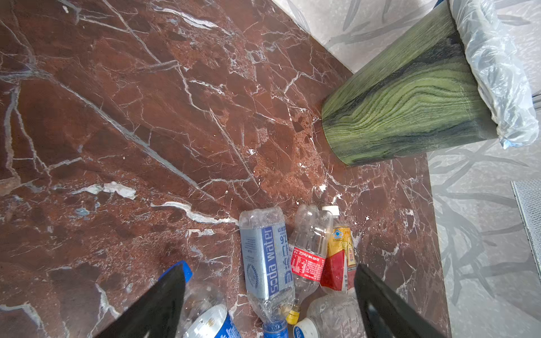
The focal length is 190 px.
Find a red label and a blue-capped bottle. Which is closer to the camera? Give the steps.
Red label: pixel (307, 263), depth ≈ 27.1 cm
Blue-capped bottle: pixel (262, 223), depth ≈ 24.5 cm
Comparison: 24.5 < 27.1
Closer to the camera: blue-capped bottle
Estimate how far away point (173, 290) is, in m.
0.083
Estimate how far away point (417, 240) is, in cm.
56.8
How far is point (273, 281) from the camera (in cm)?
23.7
